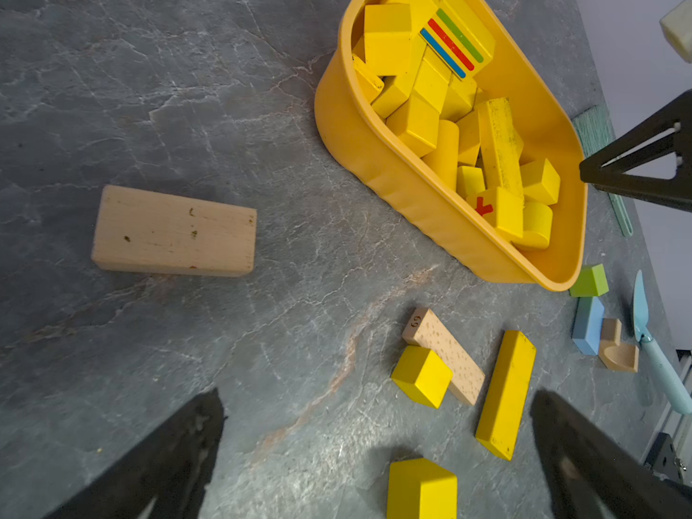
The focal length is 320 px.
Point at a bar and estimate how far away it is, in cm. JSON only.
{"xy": [505, 394], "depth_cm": 25.5}
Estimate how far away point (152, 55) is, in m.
0.169
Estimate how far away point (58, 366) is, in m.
0.131
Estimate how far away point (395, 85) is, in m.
0.219
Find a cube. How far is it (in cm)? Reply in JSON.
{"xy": [423, 381], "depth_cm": 20.0}
